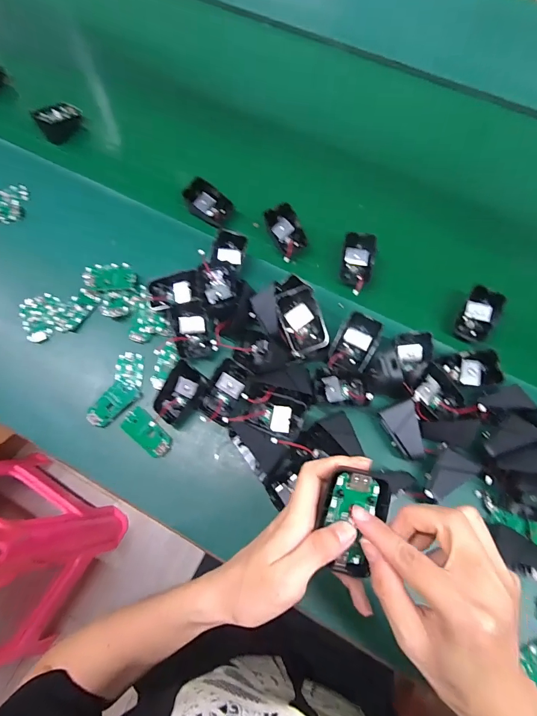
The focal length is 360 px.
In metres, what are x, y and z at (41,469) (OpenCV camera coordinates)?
(-0.663, 0.324, 1.048)

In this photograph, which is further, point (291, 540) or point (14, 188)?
point (14, 188)

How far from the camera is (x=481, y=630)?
0.185 m

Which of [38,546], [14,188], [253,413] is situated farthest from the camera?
[38,546]

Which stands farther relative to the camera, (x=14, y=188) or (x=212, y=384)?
(x=14, y=188)

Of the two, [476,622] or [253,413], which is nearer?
[476,622]

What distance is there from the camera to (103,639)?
0.288 metres

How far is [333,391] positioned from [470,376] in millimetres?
166

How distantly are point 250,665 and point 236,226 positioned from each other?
522mm

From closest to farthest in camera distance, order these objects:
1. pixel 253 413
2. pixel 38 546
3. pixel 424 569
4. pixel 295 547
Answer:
pixel 424 569 → pixel 295 547 → pixel 253 413 → pixel 38 546

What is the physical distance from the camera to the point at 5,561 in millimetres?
661

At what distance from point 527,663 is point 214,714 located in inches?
12.15

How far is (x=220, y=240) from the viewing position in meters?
0.479

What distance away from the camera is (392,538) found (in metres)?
0.220

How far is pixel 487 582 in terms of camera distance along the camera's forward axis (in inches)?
7.84

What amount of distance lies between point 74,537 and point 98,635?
0.728m

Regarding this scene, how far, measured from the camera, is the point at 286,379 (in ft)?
1.360

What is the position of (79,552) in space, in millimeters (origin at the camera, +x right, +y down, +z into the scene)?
(-466, 479, 888)

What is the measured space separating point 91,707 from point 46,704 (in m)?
0.033

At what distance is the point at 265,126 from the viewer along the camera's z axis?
0.865m

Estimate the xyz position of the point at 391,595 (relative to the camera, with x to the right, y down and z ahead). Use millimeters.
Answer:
(74, 143, 216)

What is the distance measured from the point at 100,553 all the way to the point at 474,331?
1.086 m

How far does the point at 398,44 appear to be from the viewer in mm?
1295
